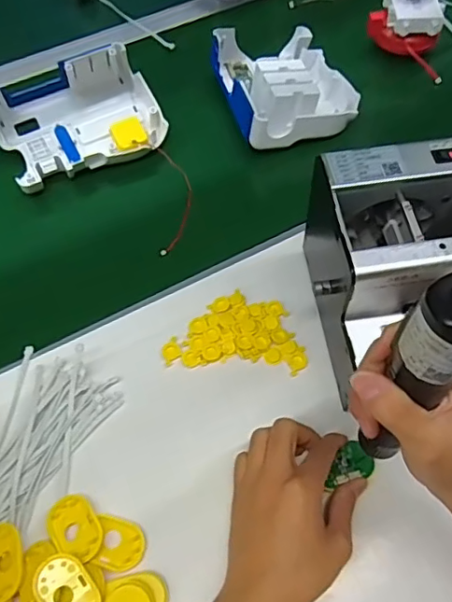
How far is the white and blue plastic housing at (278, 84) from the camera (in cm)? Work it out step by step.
Edge pixels: (223, 94), (359, 94)
Real size ≈ 17.1 cm
Apparent size = 359 - 223 = 136 px
Focal length ≈ 540 px
Depth = focal length · real size / apparent size = 540 · 17.1 / 136 = 67.9 cm
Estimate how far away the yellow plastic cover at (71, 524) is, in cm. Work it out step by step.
Edge pixels: (82, 495), (82, 562)
Real size ≈ 5.4 cm
Apparent size = 562 - 495 = 67 px
Depth = focal length · real size / apparent size = 540 · 5.4 / 67 = 43.5 cm
